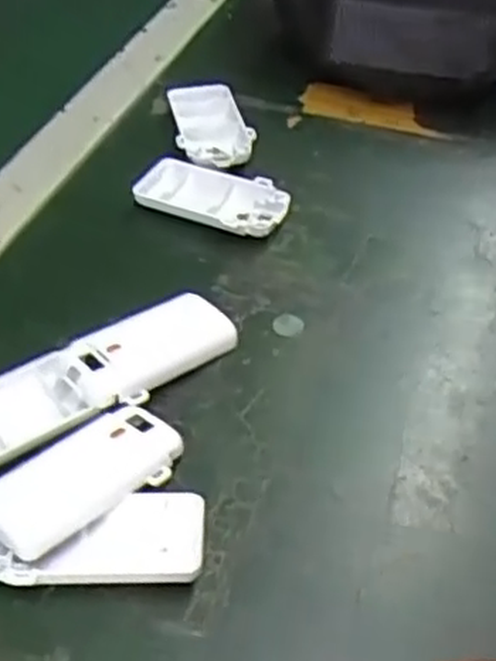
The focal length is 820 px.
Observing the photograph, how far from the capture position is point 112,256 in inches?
19.80

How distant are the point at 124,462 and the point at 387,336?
0.168m

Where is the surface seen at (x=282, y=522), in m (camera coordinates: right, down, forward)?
(0.016, 0.089, 0.376)

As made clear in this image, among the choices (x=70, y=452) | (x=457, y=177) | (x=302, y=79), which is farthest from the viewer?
(x=302, y=79)

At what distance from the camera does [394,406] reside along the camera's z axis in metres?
0.423

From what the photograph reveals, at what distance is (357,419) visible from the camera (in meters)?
0.416

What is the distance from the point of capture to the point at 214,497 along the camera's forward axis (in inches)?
15.07

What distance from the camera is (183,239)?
52.6 centimetres

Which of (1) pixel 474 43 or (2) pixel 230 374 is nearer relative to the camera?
(2) pixel 230 374

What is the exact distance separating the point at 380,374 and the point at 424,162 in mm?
212

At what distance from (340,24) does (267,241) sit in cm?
21.0

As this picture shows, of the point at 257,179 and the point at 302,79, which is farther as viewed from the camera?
the point at 302,79

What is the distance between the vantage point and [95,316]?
0.476m

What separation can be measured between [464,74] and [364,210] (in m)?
0.146

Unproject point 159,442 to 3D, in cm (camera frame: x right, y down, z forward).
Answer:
(-4.2, 5.3, 38.9)

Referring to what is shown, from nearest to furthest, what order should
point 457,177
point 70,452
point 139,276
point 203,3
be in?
point 70,452
point 139,276
point 457,177
point 203,3

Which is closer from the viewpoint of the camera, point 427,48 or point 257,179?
point 257,179

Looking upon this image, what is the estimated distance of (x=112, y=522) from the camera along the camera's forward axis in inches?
14.30

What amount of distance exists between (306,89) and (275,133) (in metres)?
0.066

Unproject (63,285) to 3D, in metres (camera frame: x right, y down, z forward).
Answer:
(-0.107, -0.026, 0.482)

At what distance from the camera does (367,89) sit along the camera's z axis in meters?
0.644

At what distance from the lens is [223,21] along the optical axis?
0.787 m

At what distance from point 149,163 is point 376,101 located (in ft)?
0.641
